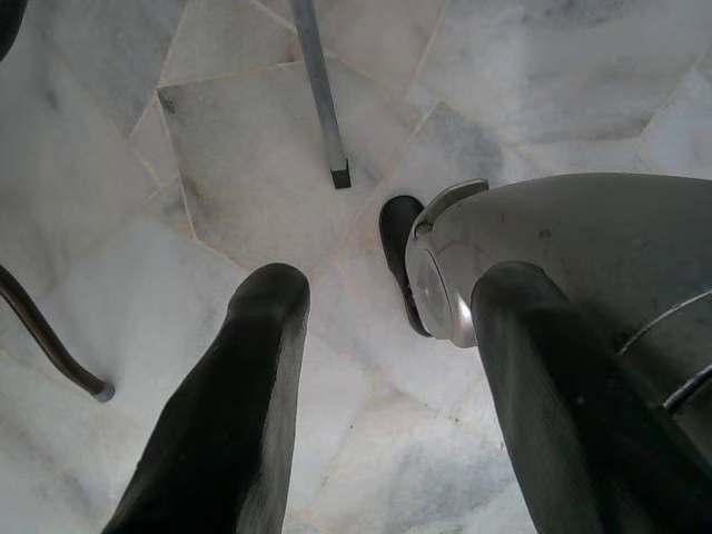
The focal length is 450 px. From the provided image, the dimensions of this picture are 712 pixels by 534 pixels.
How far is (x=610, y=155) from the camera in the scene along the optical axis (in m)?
0.554

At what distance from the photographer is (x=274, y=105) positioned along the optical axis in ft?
1.814

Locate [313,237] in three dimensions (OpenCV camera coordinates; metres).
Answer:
(-0.056, -0.043, 0.572)

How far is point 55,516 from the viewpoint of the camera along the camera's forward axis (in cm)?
62.4

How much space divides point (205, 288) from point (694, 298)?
0.559 m

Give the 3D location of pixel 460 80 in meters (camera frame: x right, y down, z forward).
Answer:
(0.126, -0.234, 0.545)

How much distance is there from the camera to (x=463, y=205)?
0.219 meters

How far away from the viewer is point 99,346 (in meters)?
0.592

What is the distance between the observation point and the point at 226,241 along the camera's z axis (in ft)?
1.888

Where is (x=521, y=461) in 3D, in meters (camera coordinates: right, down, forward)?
(0.030, 0.034, 0.081)

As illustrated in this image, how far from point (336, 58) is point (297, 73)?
0.051 m

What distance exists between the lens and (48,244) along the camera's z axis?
578 millimetres

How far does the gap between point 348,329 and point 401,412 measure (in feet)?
0.430

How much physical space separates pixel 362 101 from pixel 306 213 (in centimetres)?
15.4

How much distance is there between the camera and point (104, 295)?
585 millimetres

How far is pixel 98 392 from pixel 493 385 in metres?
0.613

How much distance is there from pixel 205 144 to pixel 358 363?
0.343m

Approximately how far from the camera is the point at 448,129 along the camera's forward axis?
0.552 meters
